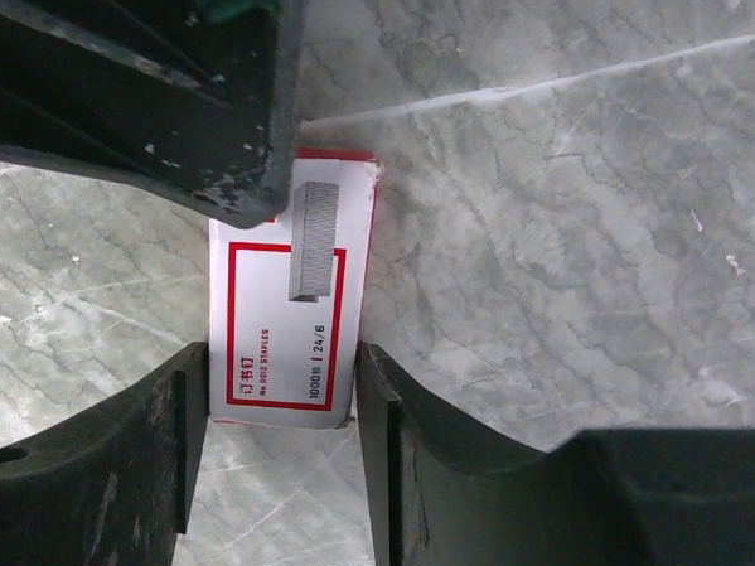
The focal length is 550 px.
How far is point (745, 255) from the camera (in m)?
0.14
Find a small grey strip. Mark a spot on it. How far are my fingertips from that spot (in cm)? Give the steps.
Where the fingertips would meet: at (282, 356), depth ≈ 14.9 cm
Small grey strip: at (314, 201), depth ≈ 12.1 cm
Forward = object depth − fingertip depth = 12.1 − 14.9 = -2.8 cm
Right of the fingertips ≈ 0.8 cm
Down from the fingertips ≈ -3.8 cm
Distance = √(forward² + right² + down²) = √((-2.8)² + 0.8² + (-3.8)²) = 4.8 cm
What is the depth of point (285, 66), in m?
0.08
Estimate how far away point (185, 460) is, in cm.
11.8
